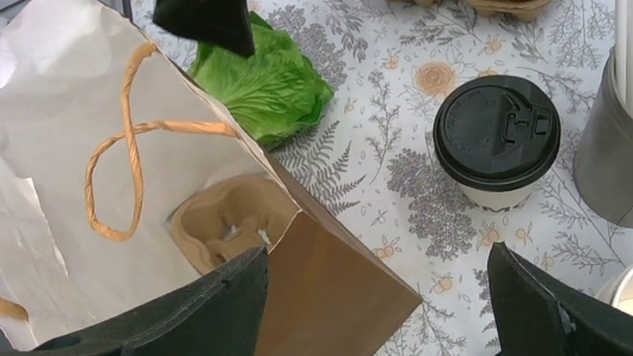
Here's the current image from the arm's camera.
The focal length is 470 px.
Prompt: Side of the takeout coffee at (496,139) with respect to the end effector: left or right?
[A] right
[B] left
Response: A

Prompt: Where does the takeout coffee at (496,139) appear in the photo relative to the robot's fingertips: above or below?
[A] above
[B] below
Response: A

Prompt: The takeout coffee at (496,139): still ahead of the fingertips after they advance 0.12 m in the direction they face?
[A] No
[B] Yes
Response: B

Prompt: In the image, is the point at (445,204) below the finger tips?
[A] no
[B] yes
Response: A

